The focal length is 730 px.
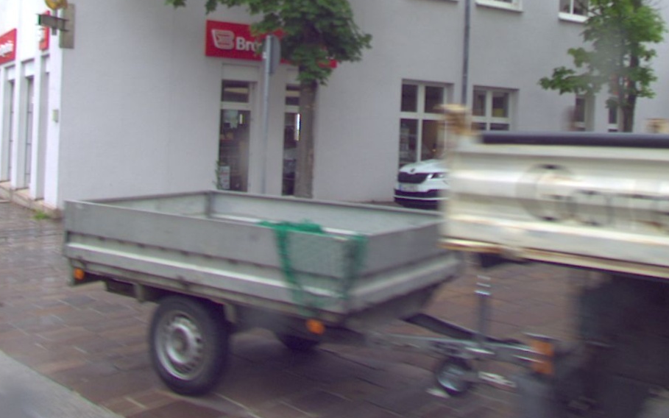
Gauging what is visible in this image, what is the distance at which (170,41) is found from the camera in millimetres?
12918

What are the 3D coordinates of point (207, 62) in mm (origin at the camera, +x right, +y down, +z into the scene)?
(-2347, -2627, 13325)

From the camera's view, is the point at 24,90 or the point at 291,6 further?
the point at 24,90

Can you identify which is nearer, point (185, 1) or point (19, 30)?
point (185, 1)

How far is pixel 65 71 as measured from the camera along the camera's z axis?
1199 centimetres

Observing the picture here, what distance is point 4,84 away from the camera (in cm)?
1703

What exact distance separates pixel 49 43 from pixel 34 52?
1.27 metres

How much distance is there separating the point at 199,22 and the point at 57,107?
2.88 metres

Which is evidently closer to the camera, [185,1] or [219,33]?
[185,1]

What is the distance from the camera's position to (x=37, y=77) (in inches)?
535

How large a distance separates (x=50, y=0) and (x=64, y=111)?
223 centimetres

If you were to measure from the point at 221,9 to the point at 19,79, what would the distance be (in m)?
4.98

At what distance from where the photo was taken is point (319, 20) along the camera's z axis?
434 inches

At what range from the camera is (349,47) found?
38.4 ft

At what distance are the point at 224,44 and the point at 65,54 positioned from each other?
9.44 feet

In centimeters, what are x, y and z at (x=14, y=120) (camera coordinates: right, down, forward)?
(-757, -202, 1719)

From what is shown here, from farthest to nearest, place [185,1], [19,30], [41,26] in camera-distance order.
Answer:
[19,30], [41,26], [185,1]

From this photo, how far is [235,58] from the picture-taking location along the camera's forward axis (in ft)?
44.7

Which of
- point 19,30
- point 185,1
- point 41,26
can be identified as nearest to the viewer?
point 185,1

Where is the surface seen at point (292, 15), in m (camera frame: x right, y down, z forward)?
(-0.72, -3.23, 12.41)

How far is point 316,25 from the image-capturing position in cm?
1134

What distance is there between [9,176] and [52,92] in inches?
223

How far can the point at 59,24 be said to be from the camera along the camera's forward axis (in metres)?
12.0
